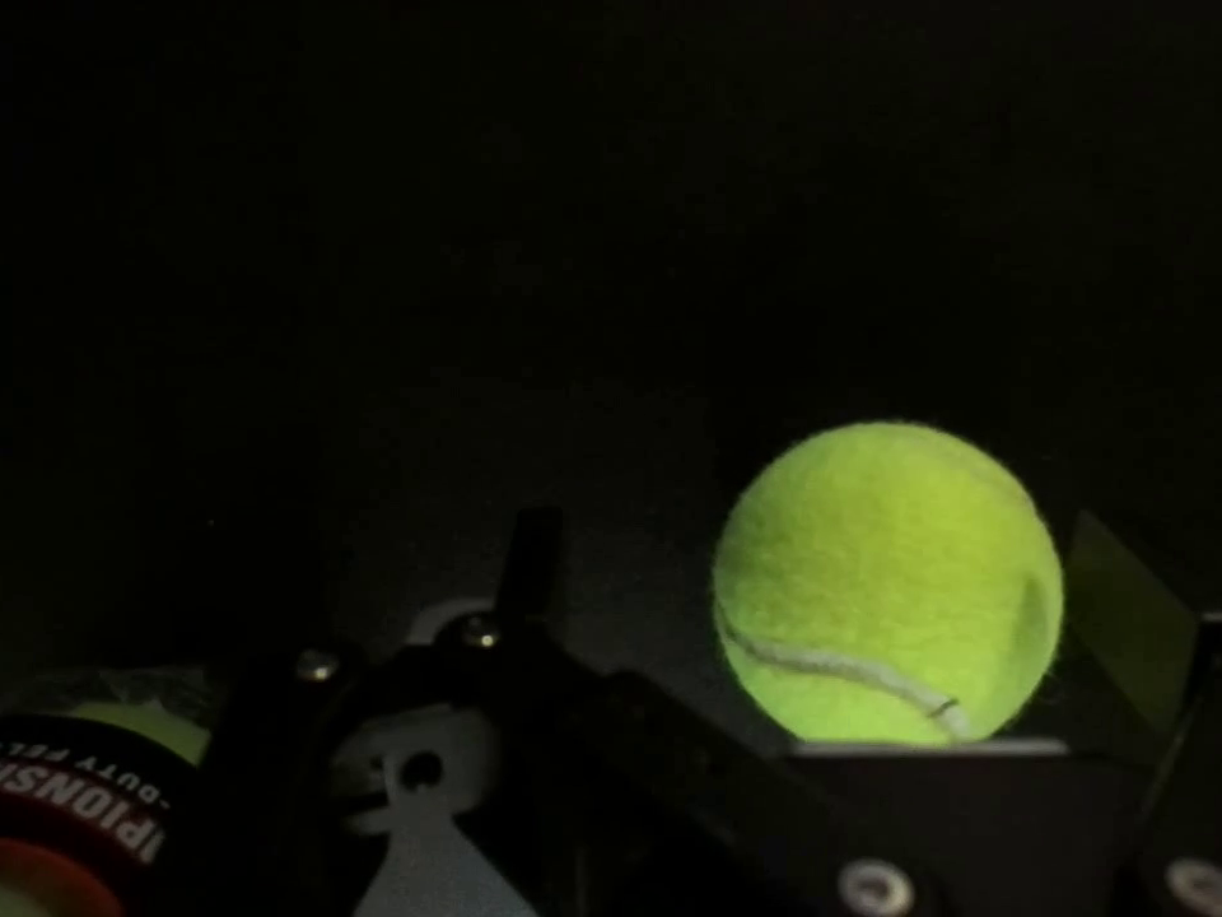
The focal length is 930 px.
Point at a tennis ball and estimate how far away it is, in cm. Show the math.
Pixel: (884, 568)
Edge pixels: (713, 583), (1060, 583)
Apparent size = 1060 - 713 = 347 px
Actual size ≈ 6.4 cm
Depth = focal length × actual size / apparent size = 930 × 6.4 / 347 = 17.2 cm
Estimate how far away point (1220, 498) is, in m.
0.228
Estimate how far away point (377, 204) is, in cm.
21.1
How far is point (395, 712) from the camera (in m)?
0.106
